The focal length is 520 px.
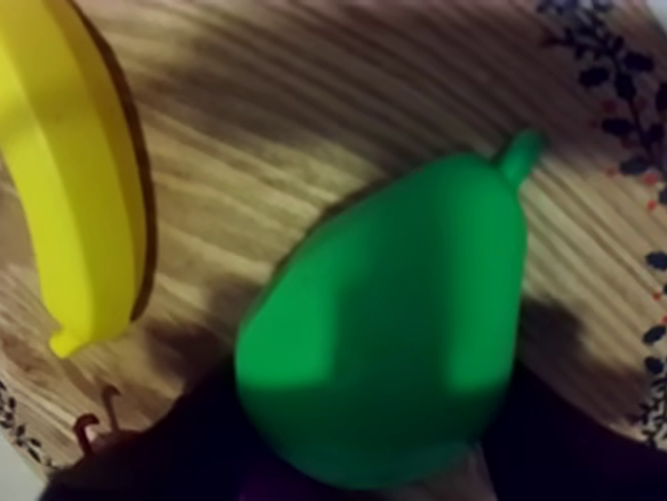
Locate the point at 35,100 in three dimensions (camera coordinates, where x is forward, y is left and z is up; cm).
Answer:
(12.1, 8.3, 4.1)

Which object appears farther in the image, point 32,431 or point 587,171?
point 32,431

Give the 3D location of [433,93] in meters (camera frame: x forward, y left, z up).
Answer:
(0.133, -0.027, 0.042)

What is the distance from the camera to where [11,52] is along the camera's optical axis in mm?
116

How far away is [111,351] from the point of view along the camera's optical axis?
19.8 cm

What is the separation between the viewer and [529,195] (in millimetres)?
136

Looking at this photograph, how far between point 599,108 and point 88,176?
142 mm

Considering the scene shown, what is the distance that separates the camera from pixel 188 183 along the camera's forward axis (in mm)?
166

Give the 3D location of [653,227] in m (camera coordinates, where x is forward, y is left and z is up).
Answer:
(0.127, -0.091, 0.007)

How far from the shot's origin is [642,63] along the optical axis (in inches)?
4.42

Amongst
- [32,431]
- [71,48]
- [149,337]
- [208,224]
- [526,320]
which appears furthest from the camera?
[32,431]

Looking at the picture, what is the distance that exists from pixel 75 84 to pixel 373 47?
3.35 inches

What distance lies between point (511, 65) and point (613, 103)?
30mm

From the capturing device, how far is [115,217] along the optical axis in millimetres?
145

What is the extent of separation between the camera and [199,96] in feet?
0.50

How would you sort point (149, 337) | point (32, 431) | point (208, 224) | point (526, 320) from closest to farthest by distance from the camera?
point (526, 320), point (208, 224), point (149, 337), point (32, 431)

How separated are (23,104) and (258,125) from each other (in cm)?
7.2

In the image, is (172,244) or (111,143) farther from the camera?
(172,244)

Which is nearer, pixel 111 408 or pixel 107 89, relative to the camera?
pixel 107 89

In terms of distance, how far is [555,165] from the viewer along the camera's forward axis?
0.13m

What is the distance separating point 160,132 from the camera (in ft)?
0.53

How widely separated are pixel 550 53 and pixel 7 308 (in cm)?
24.0
